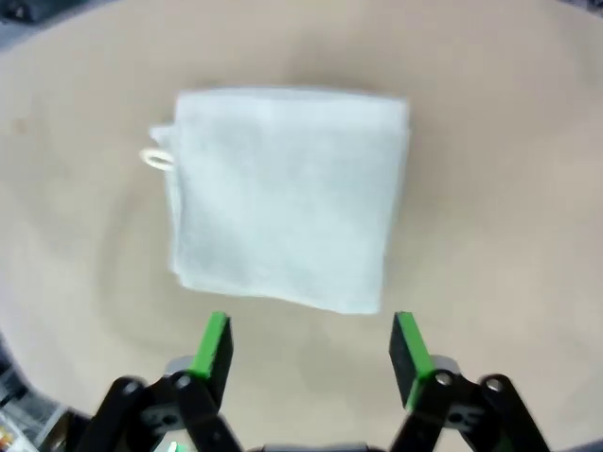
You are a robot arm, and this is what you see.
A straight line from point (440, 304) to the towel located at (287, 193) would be 170 mm long.
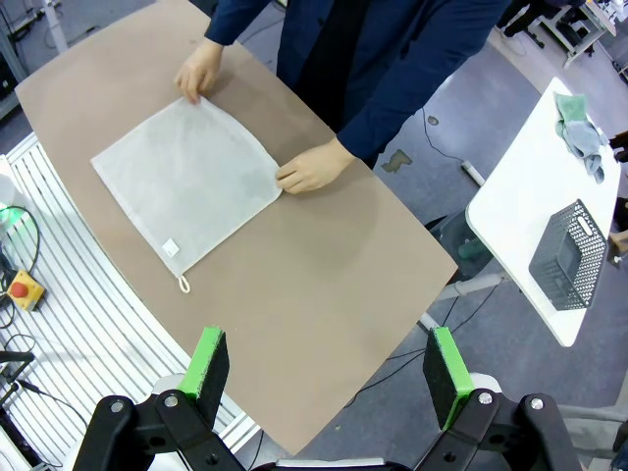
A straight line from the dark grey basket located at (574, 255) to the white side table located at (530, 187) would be 299 mm long.
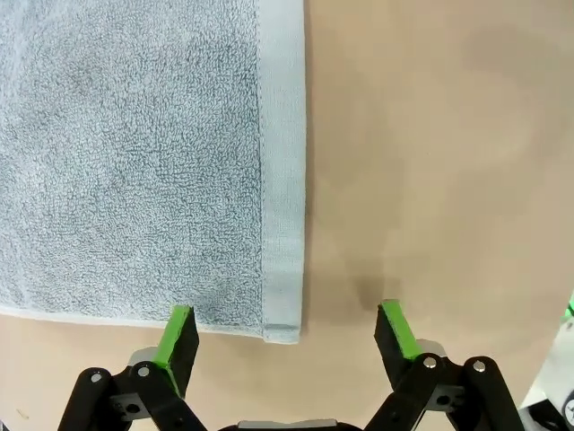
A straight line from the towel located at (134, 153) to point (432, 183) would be 128 mm long.
